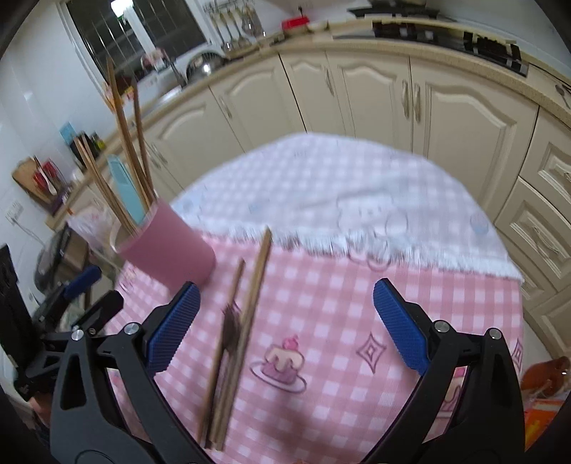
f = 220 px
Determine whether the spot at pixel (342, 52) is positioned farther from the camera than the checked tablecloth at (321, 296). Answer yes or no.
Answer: yes
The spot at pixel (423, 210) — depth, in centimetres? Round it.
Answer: about 21cm
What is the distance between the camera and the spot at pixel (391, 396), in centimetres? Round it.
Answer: about 12cm
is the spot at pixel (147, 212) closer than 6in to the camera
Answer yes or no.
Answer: no
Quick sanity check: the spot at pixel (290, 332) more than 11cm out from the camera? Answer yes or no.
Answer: yes
